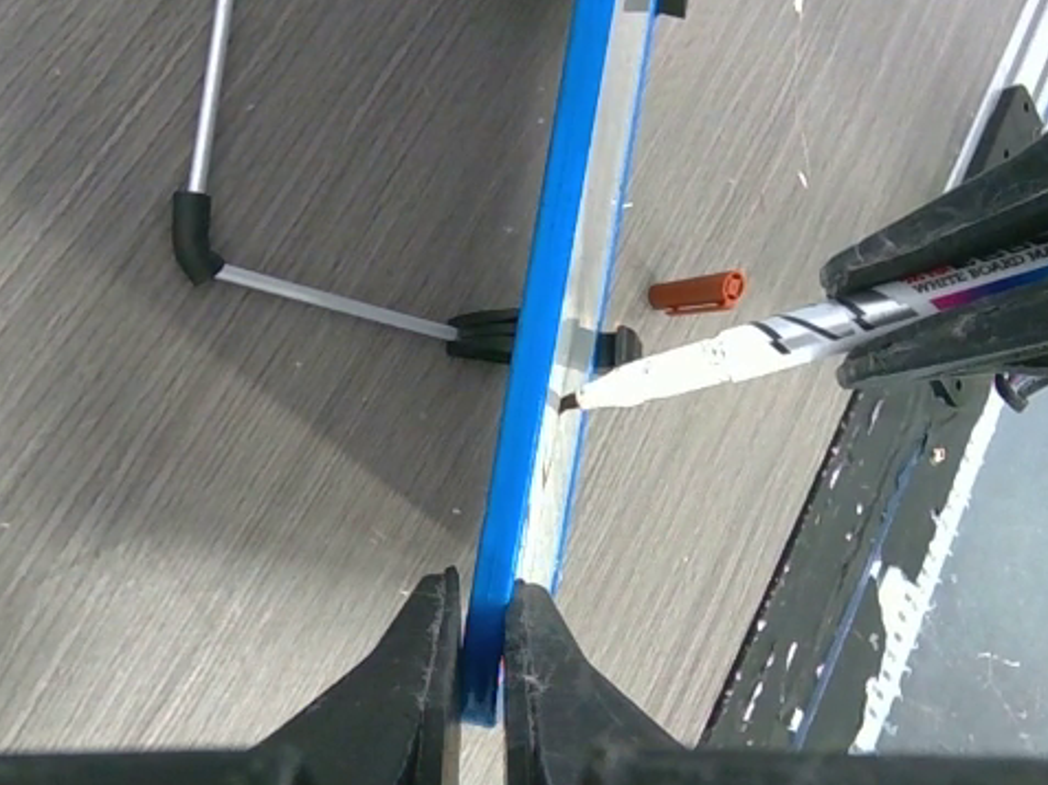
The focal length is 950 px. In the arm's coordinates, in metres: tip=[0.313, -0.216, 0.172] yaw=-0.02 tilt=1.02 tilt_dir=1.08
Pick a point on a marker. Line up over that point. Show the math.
Marker: at (805, 335)
Where the gripper would land: (161, 543)
Error right in the image ≈ 0.059 m
Error up in the image ≈ 0.045 m
Image right, in the arm's axes = (cos(yaw), sin(yaw)) = (cos(-0.02), sin(-0.02)) = (1.000, -0.020)
Image up, in the arm's axes = (-sin(yaw), cos(yaw)) = (0.020, 1.000)
Move = error right * image right + error up * image up = 0.059 * (1.000, -0.020) + 0.045 * (0.020, 1.000) = (0.060, 0.044) m
Target = tip + move = (0.313, -0.216) + (0.060, 0.044) = (0.373, -0.172) m
Length of the move = sqrt(0.060^2 + 0.044^2) = 0.074 m
Already lined up (within 0.02 m)? 0.074 >= 0.02, so no
